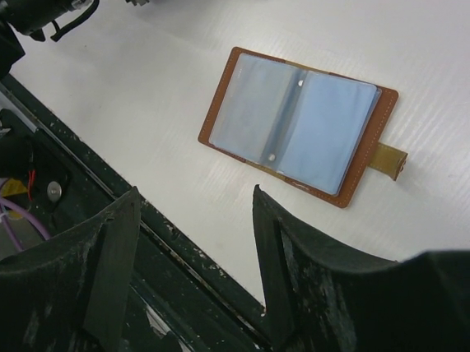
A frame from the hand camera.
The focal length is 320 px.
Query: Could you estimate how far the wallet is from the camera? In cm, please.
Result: 28.1 cm
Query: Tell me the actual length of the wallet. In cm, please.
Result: 18.2 cm
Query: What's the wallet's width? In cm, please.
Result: 10.2 cm
